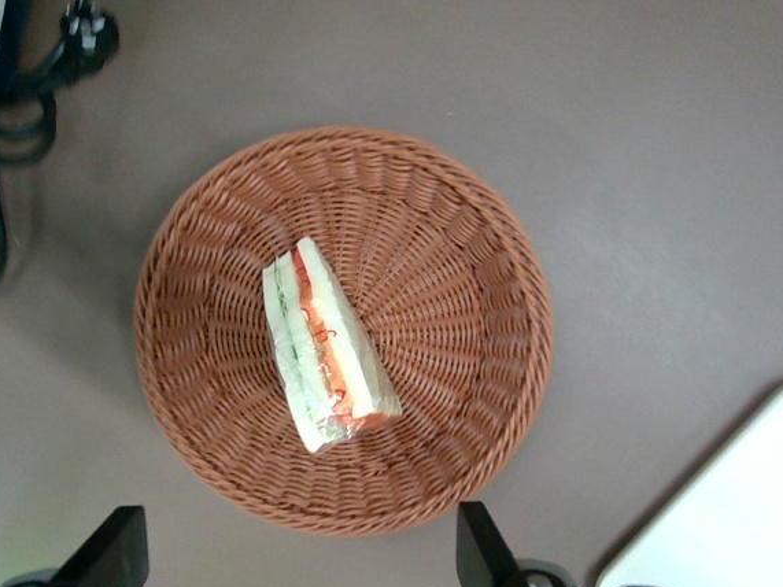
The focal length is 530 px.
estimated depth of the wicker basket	15.7 inches.
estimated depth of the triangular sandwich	13.0 inches.
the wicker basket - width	11.3 inches.
